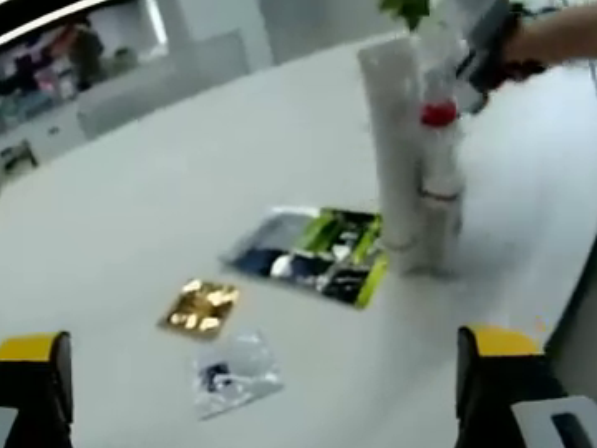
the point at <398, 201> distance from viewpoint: 25.1 cm
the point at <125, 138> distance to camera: 86.8 cm
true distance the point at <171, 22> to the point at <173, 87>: 174.2 cm
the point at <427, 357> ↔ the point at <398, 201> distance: 11.5 cm
